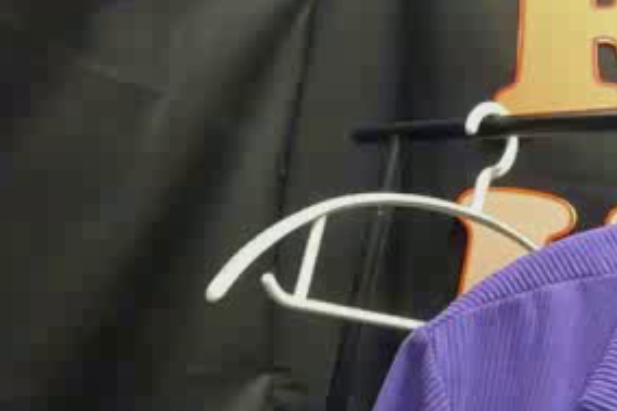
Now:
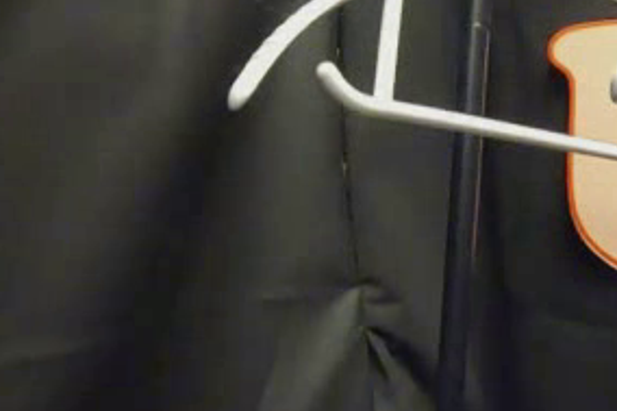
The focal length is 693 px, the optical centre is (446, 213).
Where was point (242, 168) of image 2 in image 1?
[190, 265]
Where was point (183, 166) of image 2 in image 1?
[142, 263]
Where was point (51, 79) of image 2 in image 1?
[50, 180]
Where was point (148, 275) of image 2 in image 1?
[102, 343]
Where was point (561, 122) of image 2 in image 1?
[458, 258]
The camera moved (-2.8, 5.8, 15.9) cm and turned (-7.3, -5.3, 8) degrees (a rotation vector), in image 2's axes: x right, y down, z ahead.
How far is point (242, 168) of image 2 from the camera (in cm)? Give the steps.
Match in image 1: (190, 265)
Lens distortion: too large to triangulate
Estimated depth ≈ 71.8 cm
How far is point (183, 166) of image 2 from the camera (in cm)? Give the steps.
Match in image 1: (142, 263)
Lens distortion: too large to triangulate
Estimated depth ≈ 63.9 cm
